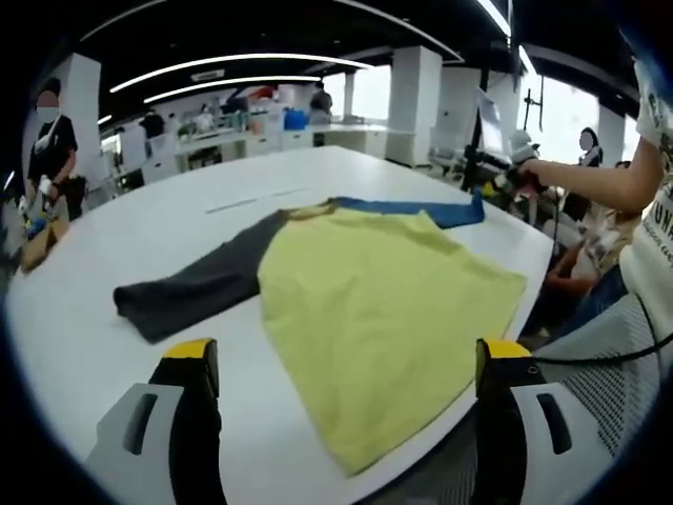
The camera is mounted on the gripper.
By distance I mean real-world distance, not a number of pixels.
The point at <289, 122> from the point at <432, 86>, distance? 2831 mm.
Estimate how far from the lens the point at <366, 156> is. 969 mm.
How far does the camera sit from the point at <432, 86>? 3055 mm.
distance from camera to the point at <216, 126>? 4218 mm.
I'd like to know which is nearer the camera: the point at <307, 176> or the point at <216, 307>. The point at <216, 307>.
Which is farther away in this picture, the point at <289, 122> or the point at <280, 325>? The point at <289, 122>.
